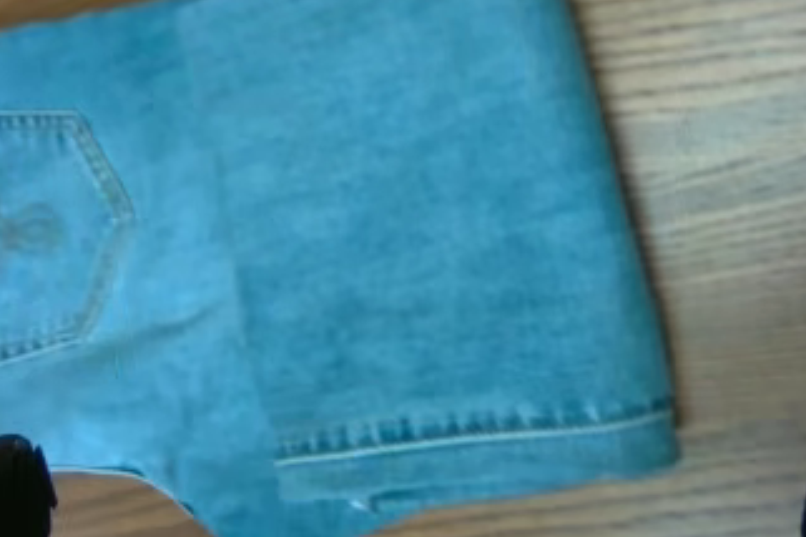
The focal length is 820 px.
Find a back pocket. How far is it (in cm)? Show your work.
Pixel: (18, 212)
Edge pixels: (14, 359), (18, 113)
Size in the image = √((18 − 14)² + (359 − 113)²) = 246 px
Physical size ≈ 12.1 cm
Depth = focal length × physical size / size in the image = 820 × 12.1 / 246 = 40.3 cm
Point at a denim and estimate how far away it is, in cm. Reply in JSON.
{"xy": [214, 229], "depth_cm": 35.4}
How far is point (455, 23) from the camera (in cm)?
29.6
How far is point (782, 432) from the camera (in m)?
0.277
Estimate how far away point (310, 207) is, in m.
0.322
